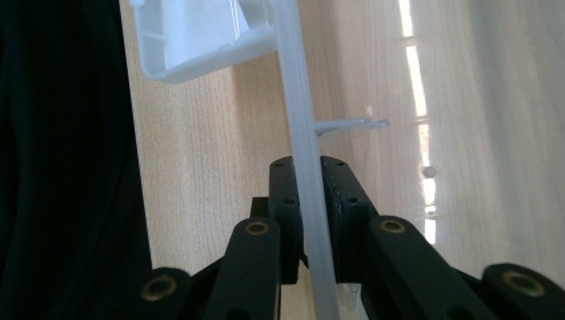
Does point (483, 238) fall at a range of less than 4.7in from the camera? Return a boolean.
false
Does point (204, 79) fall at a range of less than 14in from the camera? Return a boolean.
true
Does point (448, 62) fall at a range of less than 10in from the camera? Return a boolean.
true
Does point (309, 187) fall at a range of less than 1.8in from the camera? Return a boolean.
false
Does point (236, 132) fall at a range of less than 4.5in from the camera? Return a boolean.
false
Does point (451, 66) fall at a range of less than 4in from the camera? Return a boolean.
false
